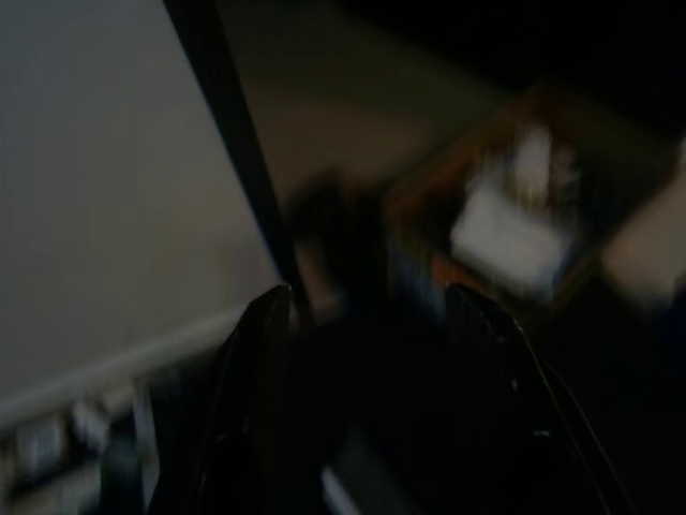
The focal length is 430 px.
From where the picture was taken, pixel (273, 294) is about 10.4cm away.
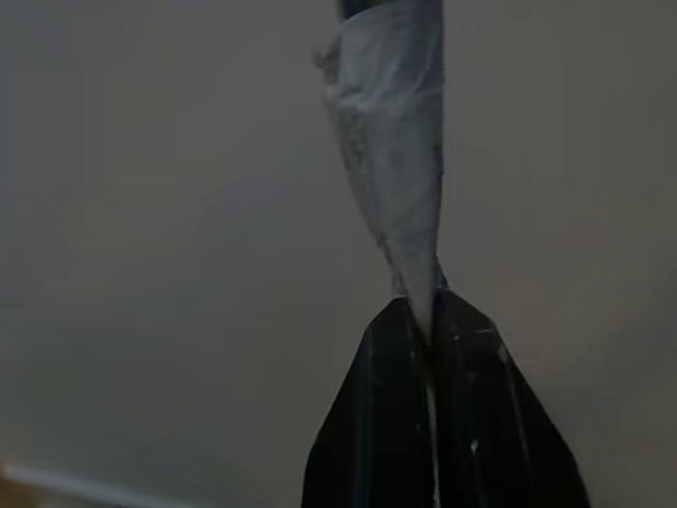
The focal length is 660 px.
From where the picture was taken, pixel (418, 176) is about 9.1cm away.
